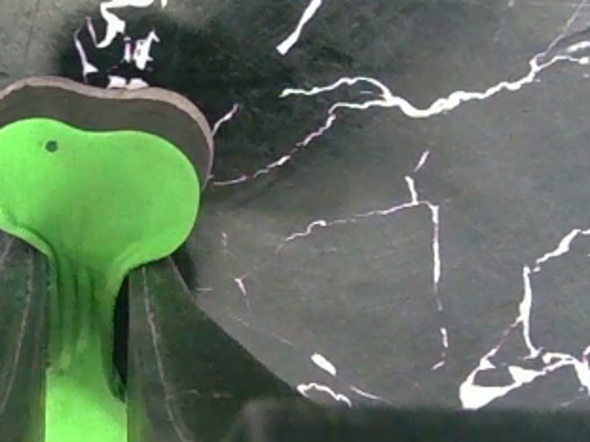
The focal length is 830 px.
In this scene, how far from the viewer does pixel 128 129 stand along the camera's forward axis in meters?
0.117

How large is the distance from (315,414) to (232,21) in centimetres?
11.5

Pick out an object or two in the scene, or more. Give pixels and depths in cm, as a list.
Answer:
- green eraser (95, 184): 11.9 cm

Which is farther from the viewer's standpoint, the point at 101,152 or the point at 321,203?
the point at 321,203

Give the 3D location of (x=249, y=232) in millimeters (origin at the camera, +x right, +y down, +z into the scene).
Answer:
(-10, 2, 166)

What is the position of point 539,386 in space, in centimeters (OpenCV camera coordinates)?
(4.6, 3.2, 18.1)

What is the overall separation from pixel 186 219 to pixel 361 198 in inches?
1.84

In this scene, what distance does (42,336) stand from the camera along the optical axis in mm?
93

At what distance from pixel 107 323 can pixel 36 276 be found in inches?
0.74

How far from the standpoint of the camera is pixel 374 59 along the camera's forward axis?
146 mm

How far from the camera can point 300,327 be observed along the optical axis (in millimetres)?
177

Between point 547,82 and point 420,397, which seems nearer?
point 547,82

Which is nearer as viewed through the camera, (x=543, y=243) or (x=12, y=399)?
(x=12, y=399)

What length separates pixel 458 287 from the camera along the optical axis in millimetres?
170

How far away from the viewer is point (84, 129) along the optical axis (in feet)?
0.379

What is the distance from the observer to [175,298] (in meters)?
0.111

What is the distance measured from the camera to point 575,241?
163 millimetres

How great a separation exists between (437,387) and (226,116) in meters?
0.074
